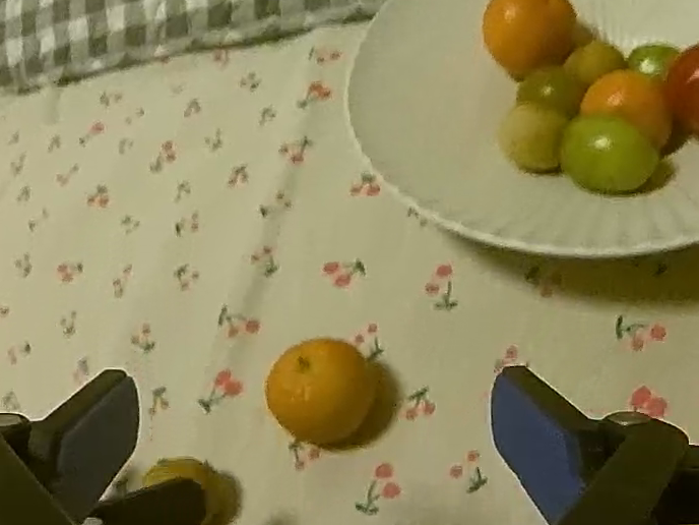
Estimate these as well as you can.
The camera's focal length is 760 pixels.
<question>If the robot picked up the loose mandarin, which horizontal direction would it need to carry it to reach the small yellow fruit @ 180,472?</question>
<answer>left</answer>
<question>Going by the picture alone, is the small yellow fruit @ 180,472 up or down from the loose mandarin? One word.</question>
<answer>down</answer>
<question>For grasp planning: is the width of the loose mandarin more than 0.02 m?</question>
<answer>yes</answer>
